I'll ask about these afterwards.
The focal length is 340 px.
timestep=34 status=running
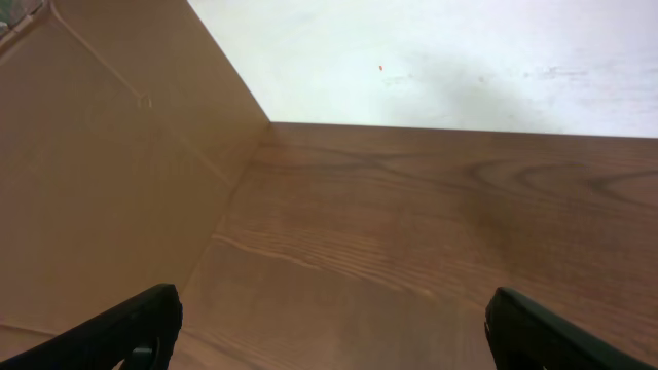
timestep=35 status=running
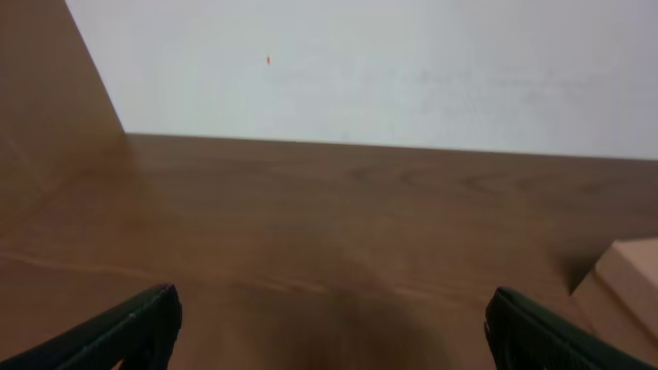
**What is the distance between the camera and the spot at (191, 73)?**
25.4 inches

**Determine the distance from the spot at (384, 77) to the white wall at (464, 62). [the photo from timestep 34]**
6.0 inches

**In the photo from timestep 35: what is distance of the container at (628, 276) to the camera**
13.1 inches

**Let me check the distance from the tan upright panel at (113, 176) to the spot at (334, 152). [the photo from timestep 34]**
17.5 inches

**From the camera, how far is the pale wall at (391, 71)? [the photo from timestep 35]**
23.4 inches

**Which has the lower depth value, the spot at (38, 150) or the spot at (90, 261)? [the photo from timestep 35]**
the spot at (90, 261)

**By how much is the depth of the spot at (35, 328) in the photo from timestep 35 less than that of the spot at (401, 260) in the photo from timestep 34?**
7.9 inches

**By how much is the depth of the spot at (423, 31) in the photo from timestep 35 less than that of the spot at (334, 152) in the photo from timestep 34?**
9.5 inches

